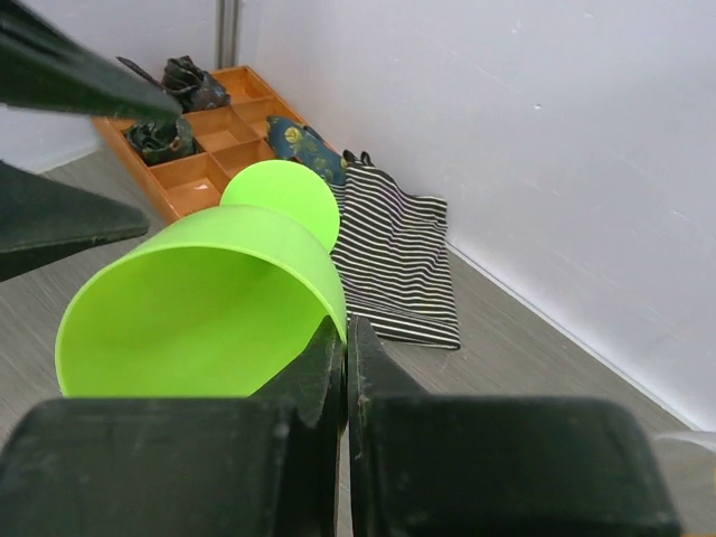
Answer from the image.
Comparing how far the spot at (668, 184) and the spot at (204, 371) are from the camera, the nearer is the spot at (204, 371).
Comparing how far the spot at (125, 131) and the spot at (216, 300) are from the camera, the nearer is the spot at (216, 300).
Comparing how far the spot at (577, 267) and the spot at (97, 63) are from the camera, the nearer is the spot at (97, 63).
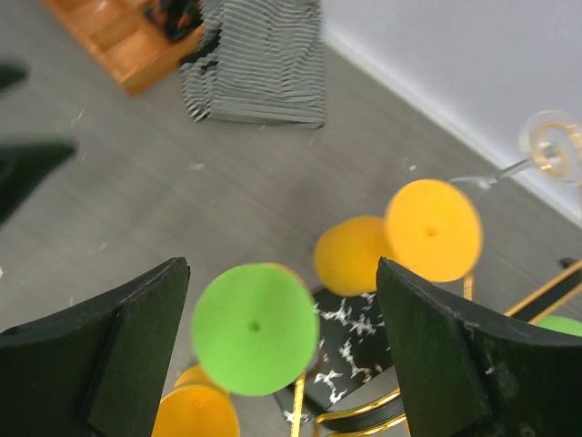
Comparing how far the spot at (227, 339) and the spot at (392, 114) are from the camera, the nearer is the spot at (227, 339).
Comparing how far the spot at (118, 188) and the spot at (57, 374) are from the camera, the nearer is the spot at (57, 374).
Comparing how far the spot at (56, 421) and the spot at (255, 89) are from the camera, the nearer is the spot at (56, 421).
